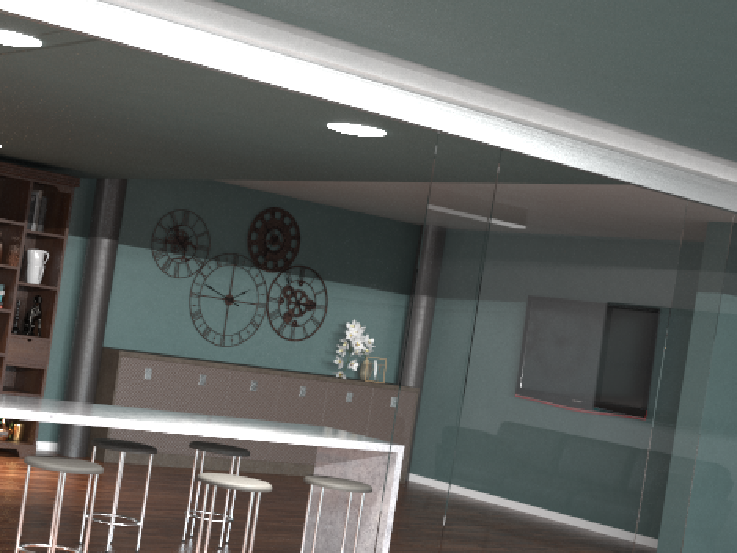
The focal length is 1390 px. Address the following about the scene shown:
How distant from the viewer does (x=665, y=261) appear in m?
5.25

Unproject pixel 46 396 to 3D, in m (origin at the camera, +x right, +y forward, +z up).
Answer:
(-2.37, 10.08, -0.88)

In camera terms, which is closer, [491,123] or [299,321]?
[491,123]

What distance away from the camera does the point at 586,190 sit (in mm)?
4950

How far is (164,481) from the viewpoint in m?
9.43

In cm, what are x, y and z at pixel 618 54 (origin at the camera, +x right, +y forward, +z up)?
(65, 377, 58)

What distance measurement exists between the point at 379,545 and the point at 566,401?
93cm

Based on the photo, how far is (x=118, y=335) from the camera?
10437 millimetres

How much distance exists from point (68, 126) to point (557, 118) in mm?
3236

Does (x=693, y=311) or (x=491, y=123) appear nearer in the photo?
(x=491, y=123)

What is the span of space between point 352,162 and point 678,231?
2.08 metres

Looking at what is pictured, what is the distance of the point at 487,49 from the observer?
12.9 feet

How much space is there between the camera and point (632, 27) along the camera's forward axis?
346cm

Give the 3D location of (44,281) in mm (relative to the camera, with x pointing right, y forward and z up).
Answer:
(-2281, 9680, -37)

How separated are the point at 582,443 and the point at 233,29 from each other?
207 cm

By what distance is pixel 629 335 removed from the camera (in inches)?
203

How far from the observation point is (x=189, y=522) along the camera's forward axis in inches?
307

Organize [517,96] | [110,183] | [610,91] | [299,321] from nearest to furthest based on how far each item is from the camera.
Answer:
[610,91] → [517,96] → [110,183] → [299,321]

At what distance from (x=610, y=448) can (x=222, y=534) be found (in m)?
2.64

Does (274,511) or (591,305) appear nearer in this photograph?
(591,305)

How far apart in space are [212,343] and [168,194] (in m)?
1.24

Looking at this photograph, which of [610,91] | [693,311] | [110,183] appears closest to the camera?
[610,91]

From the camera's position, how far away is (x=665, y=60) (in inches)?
148
